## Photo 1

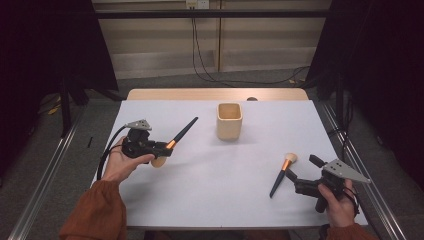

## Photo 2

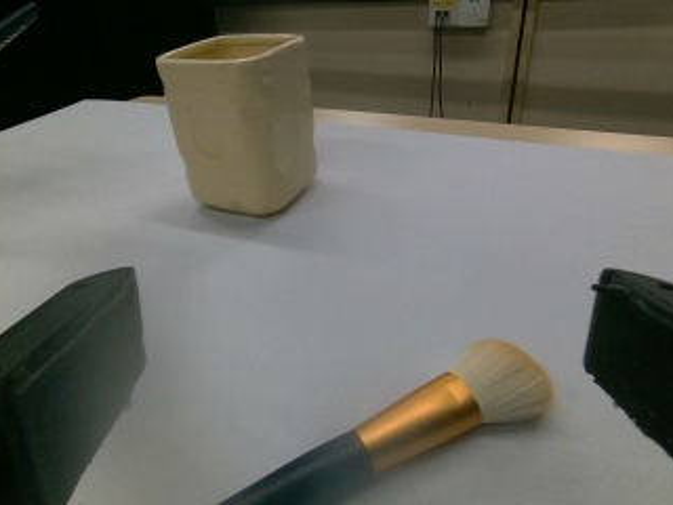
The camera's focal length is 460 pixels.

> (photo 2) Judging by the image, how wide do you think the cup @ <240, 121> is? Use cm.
9.6 centimetres
